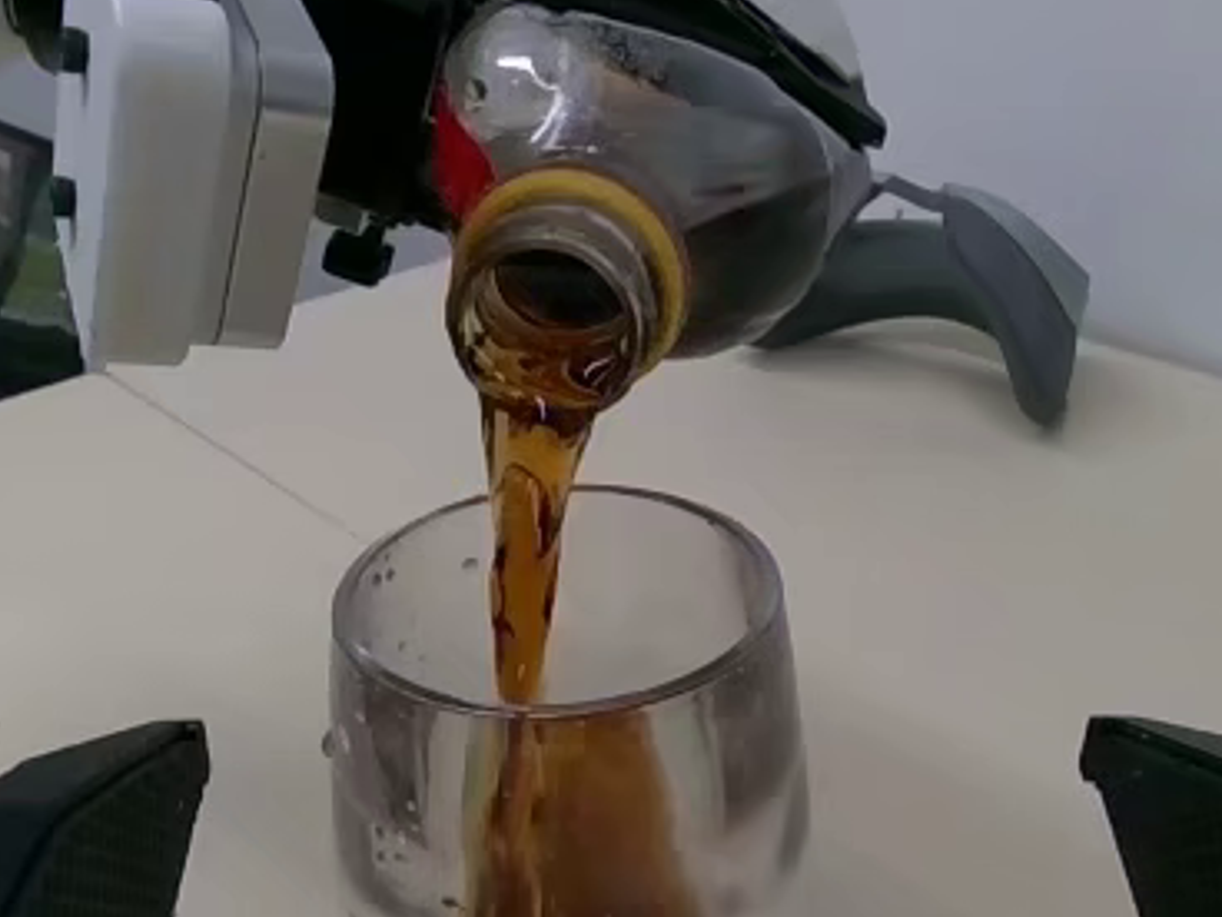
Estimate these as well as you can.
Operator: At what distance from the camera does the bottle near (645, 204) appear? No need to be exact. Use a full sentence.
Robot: The bottle near (645, 204) has a depth from the camera of 7 inches.
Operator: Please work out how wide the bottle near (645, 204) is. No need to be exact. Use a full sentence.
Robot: The estimated width of the bottle near (645, 204) is 2 inches.
